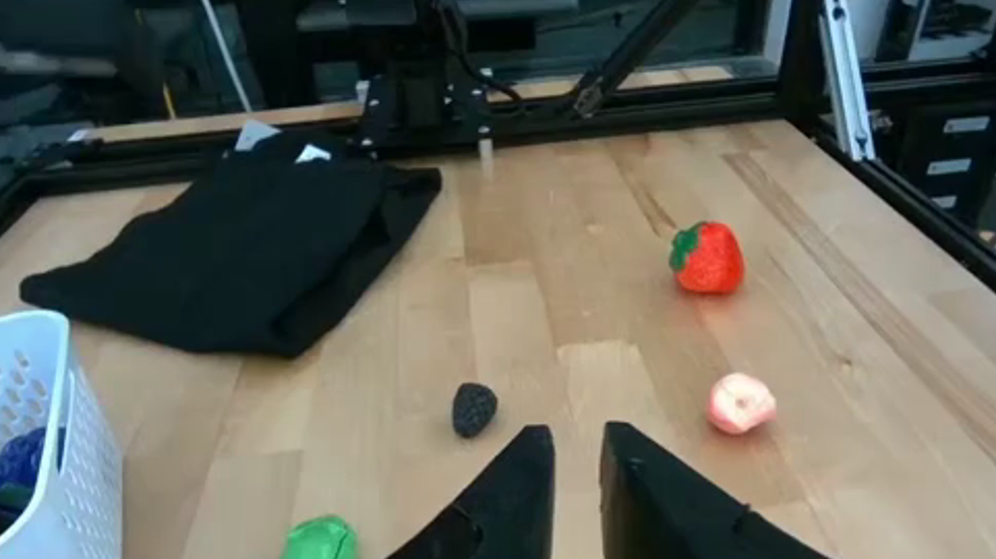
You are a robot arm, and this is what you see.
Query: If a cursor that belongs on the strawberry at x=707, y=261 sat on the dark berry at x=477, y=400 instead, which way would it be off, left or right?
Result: left
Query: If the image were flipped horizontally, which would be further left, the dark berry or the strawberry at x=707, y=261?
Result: the strawberry
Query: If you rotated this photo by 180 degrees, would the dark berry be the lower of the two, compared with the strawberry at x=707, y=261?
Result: no
